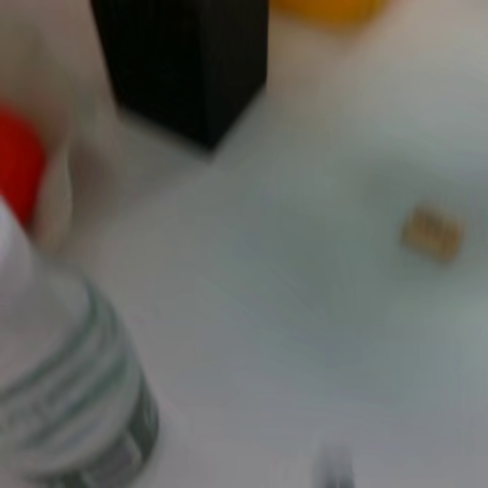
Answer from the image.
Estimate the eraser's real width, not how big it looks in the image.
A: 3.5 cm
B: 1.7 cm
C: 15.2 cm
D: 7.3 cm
A

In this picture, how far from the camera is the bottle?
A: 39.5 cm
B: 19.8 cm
B

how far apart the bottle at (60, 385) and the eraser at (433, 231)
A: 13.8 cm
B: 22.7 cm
B

